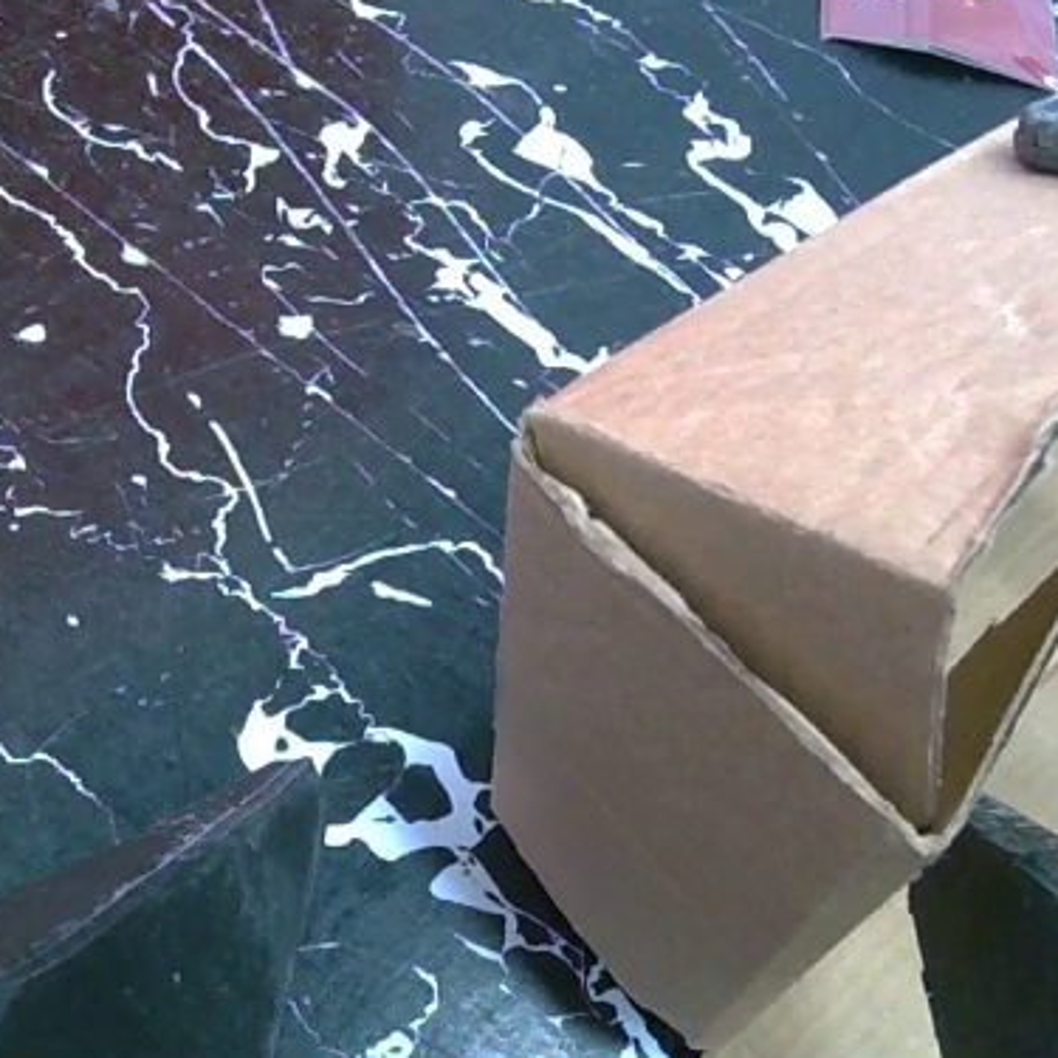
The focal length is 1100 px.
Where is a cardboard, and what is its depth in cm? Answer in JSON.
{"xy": [760, 503], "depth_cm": 8.8}
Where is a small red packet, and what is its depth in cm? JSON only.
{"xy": [980, 15], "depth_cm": 30.4}
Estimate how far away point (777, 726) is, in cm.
9.7
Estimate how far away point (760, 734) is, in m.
0.100
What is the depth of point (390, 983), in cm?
16.8
